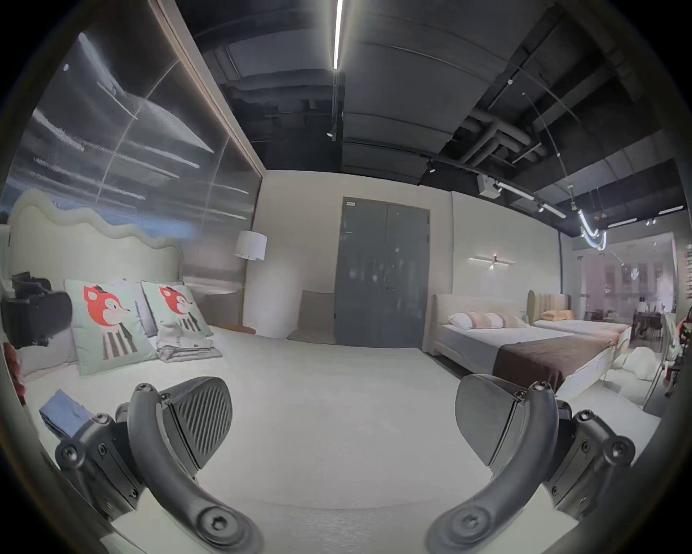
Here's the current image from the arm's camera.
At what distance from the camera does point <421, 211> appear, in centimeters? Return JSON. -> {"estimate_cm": 312.4}
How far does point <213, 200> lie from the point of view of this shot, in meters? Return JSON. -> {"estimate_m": 1.849}
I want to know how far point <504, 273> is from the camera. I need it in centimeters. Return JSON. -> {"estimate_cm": 311.6}
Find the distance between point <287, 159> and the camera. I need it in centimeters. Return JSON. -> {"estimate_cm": 306.9}
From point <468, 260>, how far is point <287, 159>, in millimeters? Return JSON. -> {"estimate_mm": 3560}
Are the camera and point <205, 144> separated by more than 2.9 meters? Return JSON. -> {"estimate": false}
